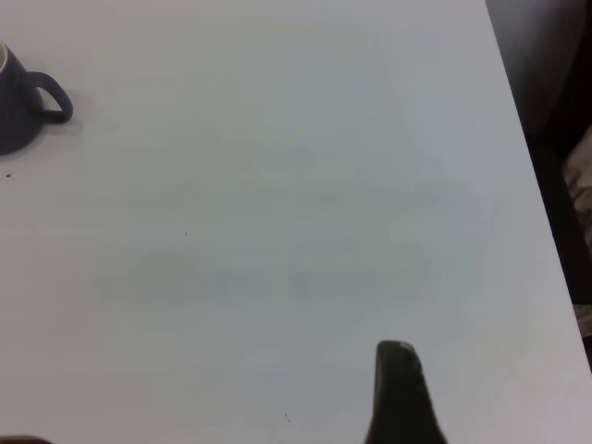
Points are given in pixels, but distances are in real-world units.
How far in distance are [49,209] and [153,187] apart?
96 millimetres

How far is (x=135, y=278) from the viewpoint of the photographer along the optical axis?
0.496 meters

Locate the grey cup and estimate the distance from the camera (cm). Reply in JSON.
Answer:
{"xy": [23, 106], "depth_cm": 52.5}

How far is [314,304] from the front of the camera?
1.604 ft

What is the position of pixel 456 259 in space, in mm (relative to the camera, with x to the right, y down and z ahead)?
(151, 30, 515)

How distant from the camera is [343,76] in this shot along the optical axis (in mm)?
621

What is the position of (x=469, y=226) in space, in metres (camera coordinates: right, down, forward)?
(0.168, -0.001, 0.533)

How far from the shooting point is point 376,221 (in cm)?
53.2

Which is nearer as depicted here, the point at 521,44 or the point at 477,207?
the point at 477,207

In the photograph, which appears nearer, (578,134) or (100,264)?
(100,264)

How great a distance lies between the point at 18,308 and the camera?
47.9 cm

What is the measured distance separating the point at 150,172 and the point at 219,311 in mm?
162

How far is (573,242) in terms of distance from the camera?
2.720 ft

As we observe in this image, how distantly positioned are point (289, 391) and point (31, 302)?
0.230 meters

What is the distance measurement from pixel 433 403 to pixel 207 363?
0.184 m

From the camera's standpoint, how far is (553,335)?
0.483m

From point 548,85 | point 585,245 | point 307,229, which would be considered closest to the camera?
point 307,229

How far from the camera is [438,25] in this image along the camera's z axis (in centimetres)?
66.5
